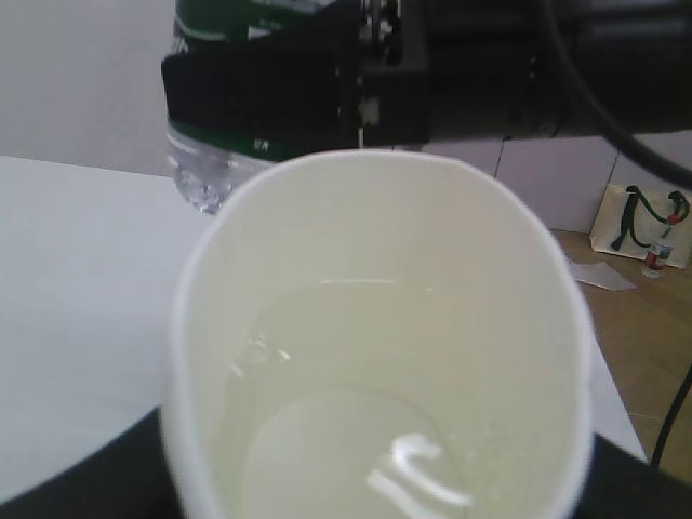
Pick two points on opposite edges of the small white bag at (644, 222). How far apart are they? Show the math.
Physical span ≈ 27.0 cm
Endpoints: (637, 259), (651, 190)
Apparent span = √((651 − 637)² + (259 − 190)²) = 70 px
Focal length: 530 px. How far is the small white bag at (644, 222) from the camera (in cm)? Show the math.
Distance from the camera = focal length × physical span ÷ apparent span = 530 × 27.0 ÷ 70 = 204.4 cm
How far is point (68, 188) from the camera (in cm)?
46.0
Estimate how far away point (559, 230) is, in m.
2.153
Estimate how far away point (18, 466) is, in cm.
22.6
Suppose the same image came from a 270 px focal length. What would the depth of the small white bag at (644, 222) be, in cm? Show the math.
Distance from the camera = focal length × physical span ÷ apparent span = 270 × 27.0 ÷ 70 = 104.1 cm
